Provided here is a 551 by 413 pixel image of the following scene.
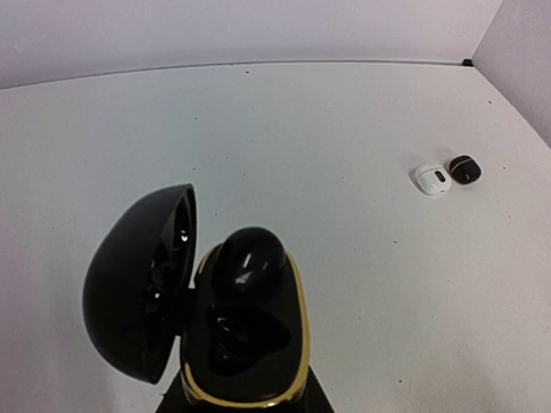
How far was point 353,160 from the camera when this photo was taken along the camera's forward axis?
1.672 feet

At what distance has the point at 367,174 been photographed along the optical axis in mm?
501

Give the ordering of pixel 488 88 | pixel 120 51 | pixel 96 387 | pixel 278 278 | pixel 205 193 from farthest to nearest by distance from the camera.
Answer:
pixel 488 88, pixel 120 51, pixel 205 193, pixel 96 387, pixel 278 278

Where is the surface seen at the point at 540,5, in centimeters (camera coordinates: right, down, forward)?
(60.4, -43.2, 64.7)

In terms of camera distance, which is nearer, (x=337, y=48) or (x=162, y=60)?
(x=162, y=60)

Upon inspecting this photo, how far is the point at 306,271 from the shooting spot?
39.2 centimetres

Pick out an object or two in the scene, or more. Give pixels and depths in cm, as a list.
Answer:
- black charging case (255, 369): 6.9 cm
- glossy black earbud (248, 255): 8.4 cm

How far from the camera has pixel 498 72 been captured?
809 millimetres

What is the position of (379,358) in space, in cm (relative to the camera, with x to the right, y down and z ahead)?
(10.2, 14.8, 34.9)

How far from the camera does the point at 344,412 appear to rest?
0.311 m

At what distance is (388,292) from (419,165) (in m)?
0.226

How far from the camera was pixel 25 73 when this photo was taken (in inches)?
18.26

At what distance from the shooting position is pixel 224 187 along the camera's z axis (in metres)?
0.433

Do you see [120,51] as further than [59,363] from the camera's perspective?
Yes

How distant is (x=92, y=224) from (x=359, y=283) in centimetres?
28.1

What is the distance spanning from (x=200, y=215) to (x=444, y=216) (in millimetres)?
316

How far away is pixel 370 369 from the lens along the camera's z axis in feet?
1.119

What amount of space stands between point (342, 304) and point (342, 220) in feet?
0.348
